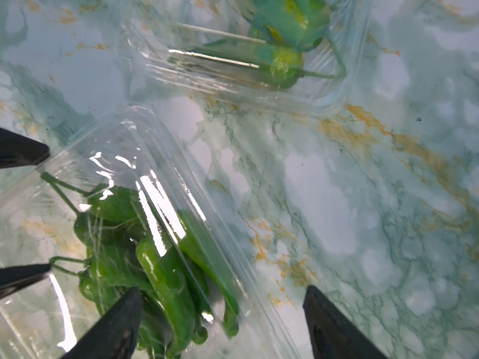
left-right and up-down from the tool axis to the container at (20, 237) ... left 0.168 meters, down 0.030 meters
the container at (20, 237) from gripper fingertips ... 0.185 meters
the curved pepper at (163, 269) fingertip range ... 0.041 meters
